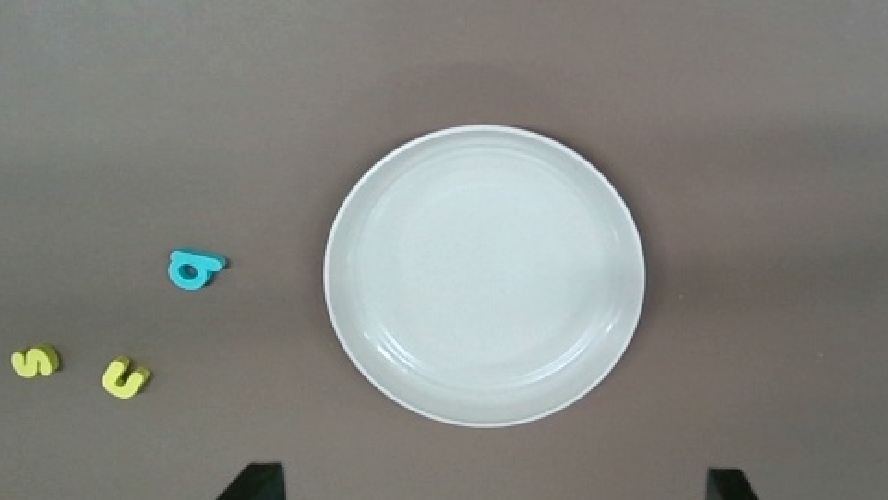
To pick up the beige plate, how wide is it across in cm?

Close to 20.0cm.

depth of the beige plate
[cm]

Depth: 46.6cm.

